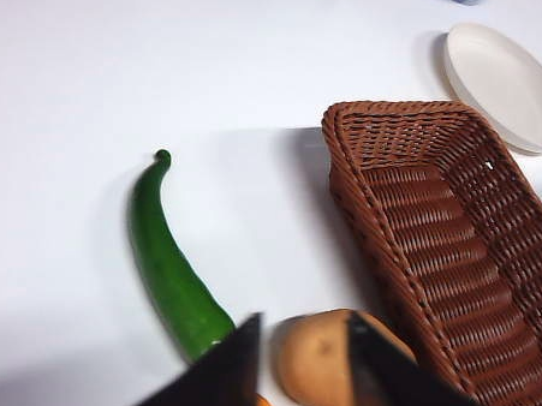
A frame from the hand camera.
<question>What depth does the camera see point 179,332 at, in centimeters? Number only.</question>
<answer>30.9</answer>
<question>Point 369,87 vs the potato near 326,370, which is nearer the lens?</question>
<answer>potato near 326,370</answer>
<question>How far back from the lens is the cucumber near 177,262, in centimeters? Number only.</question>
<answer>32.6</answer>
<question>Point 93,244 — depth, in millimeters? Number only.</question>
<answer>348</answer>
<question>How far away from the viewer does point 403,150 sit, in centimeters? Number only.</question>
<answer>47.3</answer>
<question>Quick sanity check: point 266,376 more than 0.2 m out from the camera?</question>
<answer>Yes</answer>
